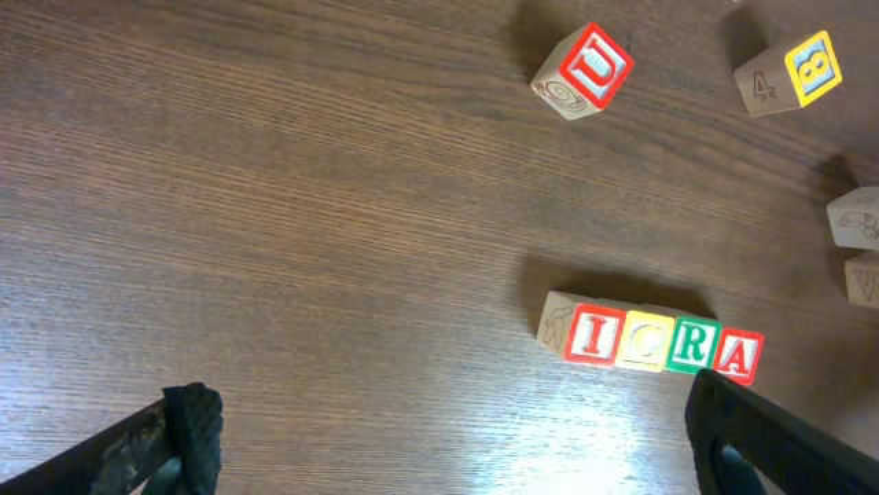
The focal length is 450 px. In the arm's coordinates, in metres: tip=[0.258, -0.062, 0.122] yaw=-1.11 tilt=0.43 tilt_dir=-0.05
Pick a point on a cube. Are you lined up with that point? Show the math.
Cube: pixel (853, 211)
Spot straight below the gripper: (380, 292)
Offset right in the image ~ 0.288 m
Offset up in the image ~ 0.045 m
Image right, in the arm's axes = (cos(yaw), sin(yaw)) = (cos(-1.11), sin(-1.11)) = (0.445, -0.896)
Image up, in the arm's axes = (-sin(yaw), cos(yaw)) = (0.896, 0.445)
Move = offset right * image right + offset up * image up = 0.288 * (0.445, -0.896) + 0.045 * (0.896, 0.445) = (0.168, -0.238) m
Goal = tip + move = (0.258, -0.062) + (0.168, -0.238) = (0.426, -0.300) m
Distance to move = sqrt(0.168**2 + (-0.238)**2) = 0.291 m
Lined up (within 0.02 m)? 0.291 >= 0.02, so no
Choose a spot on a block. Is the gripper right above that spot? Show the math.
Block: pixel (584, 70)
Spot straight below the gripper: (380, 292)
Offset right in the image ~ 0.091 m
Offset up in the image ~ 0.108 m
Image right, in the arm's axes = (cos(yaw), sin(yaw)) = (cos(-1.11), sin(-1.11)) = (0.445, -0.896)
Image up, in the arm's axes = (-sin(yaw), cos(yaw)) = (0.896, 0.445)
Move = offset right * image right + offset up * image up = 0.091 * (0.445, -0.896) + 0.108 * (0.896, 0.445) = (0.137, -0.033) m
Goal = tip + move = (0.258, -0.062) + (0.137, -0.033) = (0.395, -0.095) m
Distance to move = sqrt(0.137**2 + (-0.033)**2) = 0.141 m
Lined up (within 0.02 m)? 0.141 >= 0.02, so no
